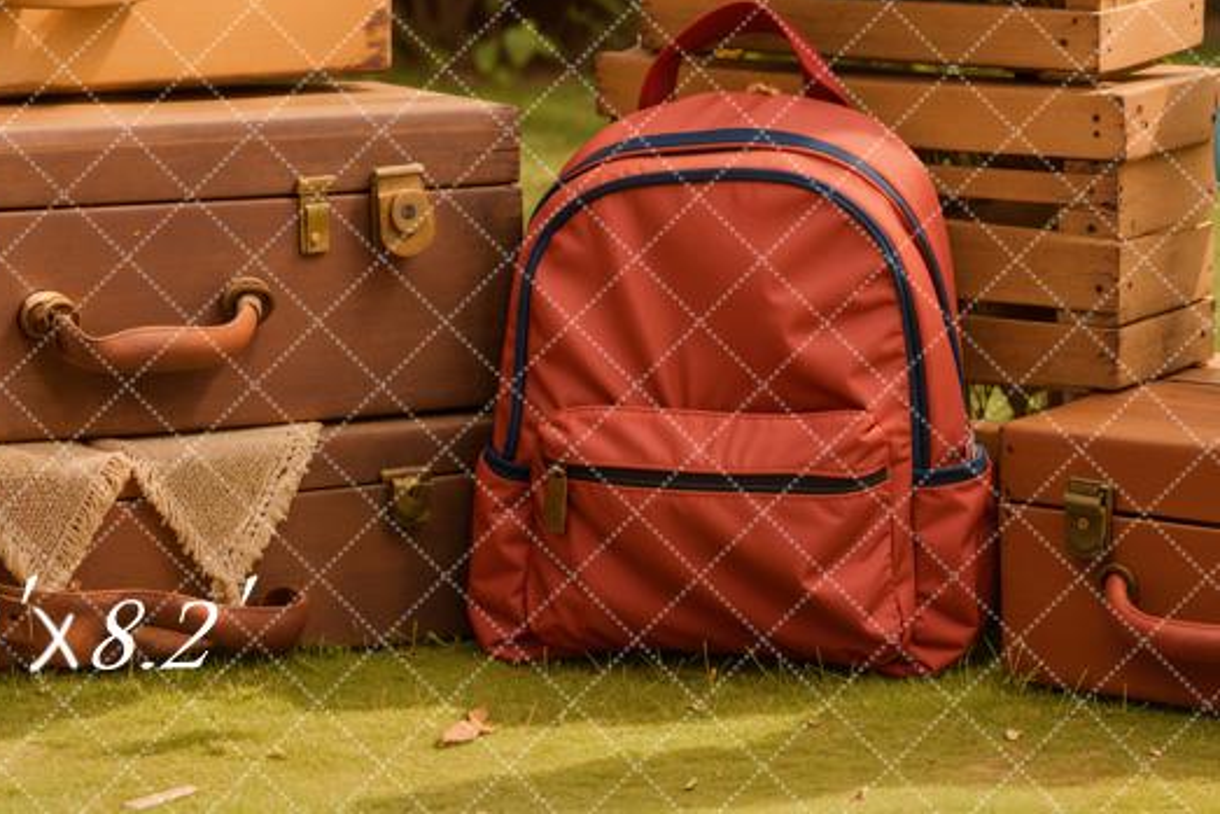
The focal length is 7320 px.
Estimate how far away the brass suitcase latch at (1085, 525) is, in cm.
650.0
